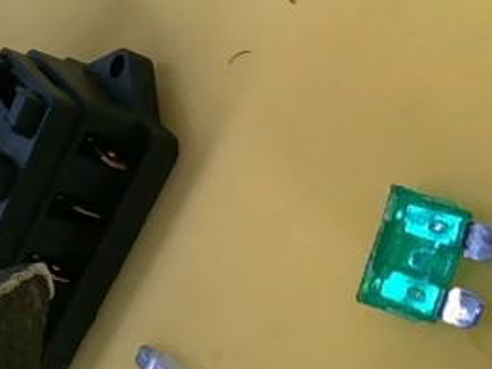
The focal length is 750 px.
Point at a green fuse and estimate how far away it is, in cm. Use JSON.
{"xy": [422, 239], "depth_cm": 10.4}
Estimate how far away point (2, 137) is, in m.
0.156
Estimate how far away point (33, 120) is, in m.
0.146
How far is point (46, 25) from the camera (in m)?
0.214
